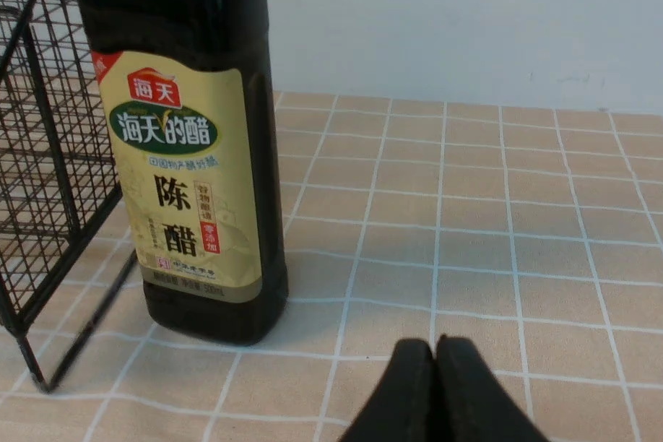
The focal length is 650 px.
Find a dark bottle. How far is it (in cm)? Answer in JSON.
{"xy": [172, 0], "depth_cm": 21.6}
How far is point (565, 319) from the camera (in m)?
0.360
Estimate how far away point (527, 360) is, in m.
0.329
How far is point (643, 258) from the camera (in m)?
0.412
